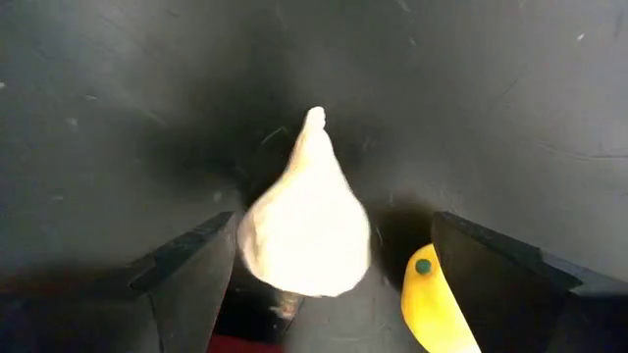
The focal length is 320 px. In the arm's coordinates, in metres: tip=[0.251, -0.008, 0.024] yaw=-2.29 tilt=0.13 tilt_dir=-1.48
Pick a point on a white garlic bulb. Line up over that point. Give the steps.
White garlic bulb: at (306, 221)
Spot straight below the gripper: (334, 209)
Error right in the image ≈ -0.011 m
Error up in the image ≈ -0.003 m
Image right, in the arm's axes = (cos(yaw), sin(yaw)) = (cos(-2.29), sin(-2.29)) = (-0.659, -0.752)
Image up, in the arm's axes = (-sin(yaw), cos(yaw)) = (0.752, -0.659)
Move = error right × image right + error up × image up = -0.011 × (-0.659, -0.752) + (-0.003) × (0.752, -0.659) = (0.005, 0.010) m
Goal = tip + move = (0.251, -0.008) + (0.005, 0.010) = (0.256, 0.002) m
Distance to move = √(0.005² + 0.010²) = 0.011 m
Lined up before the move (within 0.02 m)? 0.011 < 0.02, so yes
